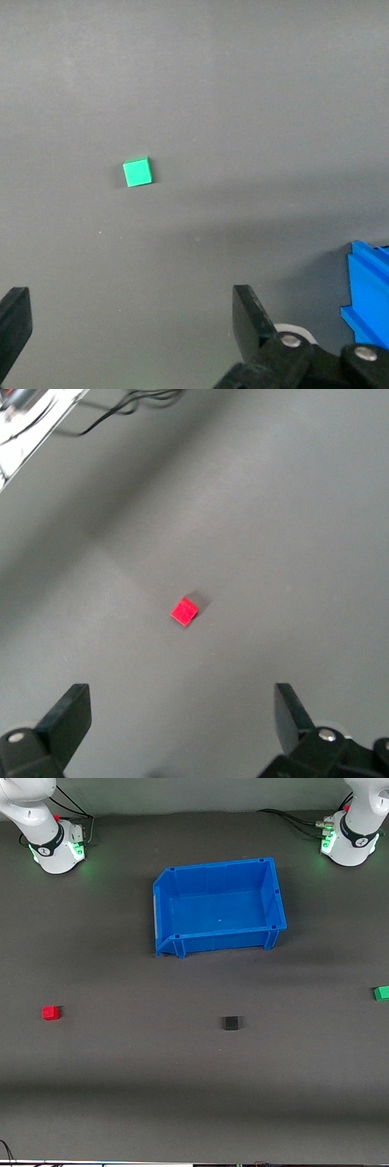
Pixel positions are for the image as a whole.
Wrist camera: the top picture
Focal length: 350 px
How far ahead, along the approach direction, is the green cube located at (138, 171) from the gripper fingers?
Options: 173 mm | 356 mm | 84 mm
356 mm
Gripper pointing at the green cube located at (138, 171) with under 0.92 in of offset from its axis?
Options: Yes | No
No
